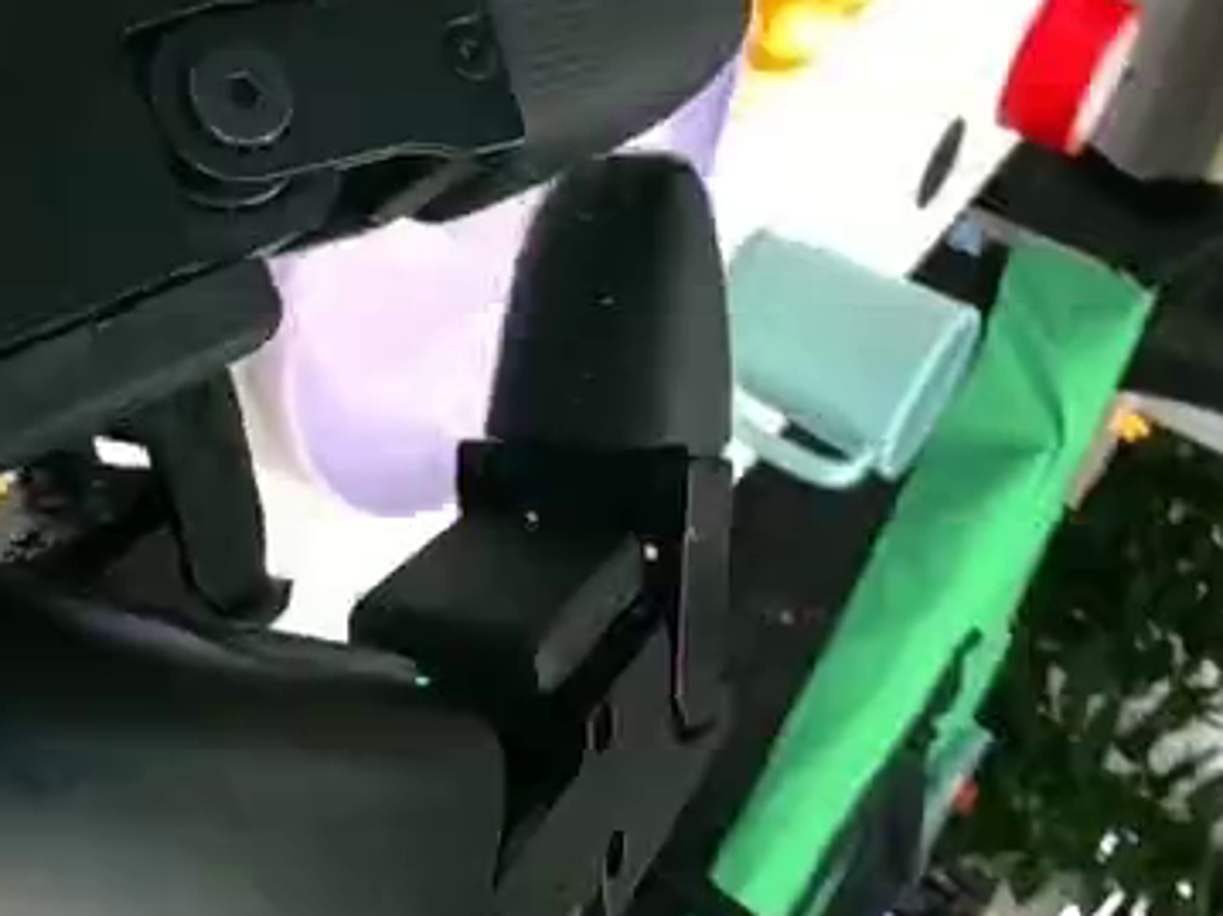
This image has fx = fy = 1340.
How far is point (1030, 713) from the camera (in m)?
4.343
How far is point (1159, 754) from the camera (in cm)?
441.1
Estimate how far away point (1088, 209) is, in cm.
145.1
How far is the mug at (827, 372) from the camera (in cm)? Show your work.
Real size ≈ 9.1 cm
Edge pixels: (790, 471), (867, 270)
Size in pixels = √((867 − 790)² + (471 − 270)²) = 215 px
Depth = focal length × real size ÷ size in pixels = 1340 × 9.1 ÷ 215 = 56.7 cm
